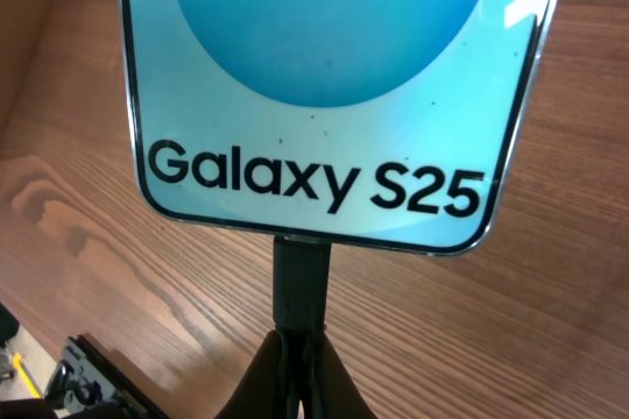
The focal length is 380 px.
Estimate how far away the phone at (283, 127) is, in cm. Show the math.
Physical size ≈ 6.8 cm
Edges: (131, 127), (520, 127)
Apparent size = 520 − 131 = 389 px
Depth = focal length × physical size / apparent size = 380 × 6.8 / 389 = 6.6 cm
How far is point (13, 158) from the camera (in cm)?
65.4
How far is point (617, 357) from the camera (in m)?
0.252
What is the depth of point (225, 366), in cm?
39.1
